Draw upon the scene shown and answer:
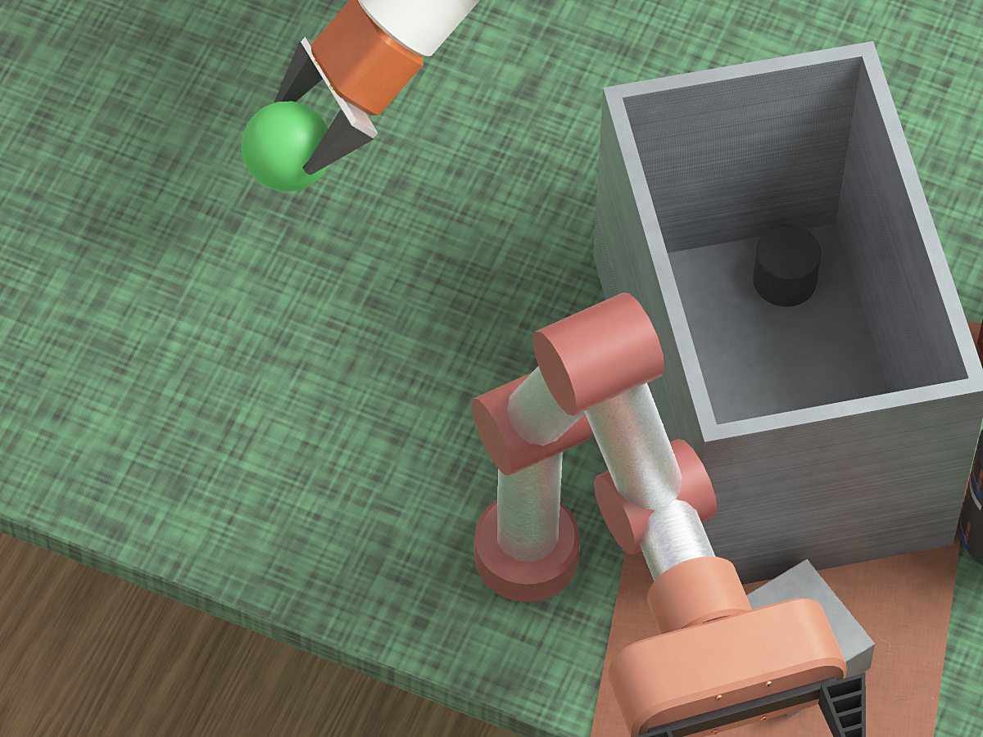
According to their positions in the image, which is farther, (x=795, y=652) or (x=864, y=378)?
(x=864, y=378)

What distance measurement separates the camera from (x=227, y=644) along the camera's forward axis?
3401 millimetres

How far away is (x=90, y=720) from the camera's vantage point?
336.1 centimetres

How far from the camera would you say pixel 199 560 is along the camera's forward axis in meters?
2.762

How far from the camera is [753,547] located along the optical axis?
2707mm

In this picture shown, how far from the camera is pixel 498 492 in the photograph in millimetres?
2676

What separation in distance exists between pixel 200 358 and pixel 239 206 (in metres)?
0.139

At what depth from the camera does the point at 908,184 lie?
2672 millimetres

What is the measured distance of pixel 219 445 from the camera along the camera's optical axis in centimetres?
281.2

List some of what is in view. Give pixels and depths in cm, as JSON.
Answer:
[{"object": "ball", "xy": [283, 145], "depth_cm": 276.2}]

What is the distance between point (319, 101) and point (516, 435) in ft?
1.668

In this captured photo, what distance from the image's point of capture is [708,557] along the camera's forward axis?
249.9 cm

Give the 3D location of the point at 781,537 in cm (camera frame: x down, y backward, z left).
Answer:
(12.1, -270.4, -20.7)

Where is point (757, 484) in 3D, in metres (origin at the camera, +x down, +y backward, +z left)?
(0.080, -2.628, -0.184)

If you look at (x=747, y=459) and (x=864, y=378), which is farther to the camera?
(x=864, y=378)

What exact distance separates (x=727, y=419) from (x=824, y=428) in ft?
0.809

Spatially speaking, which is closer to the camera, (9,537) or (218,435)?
(218,435)

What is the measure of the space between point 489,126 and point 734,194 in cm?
22.6
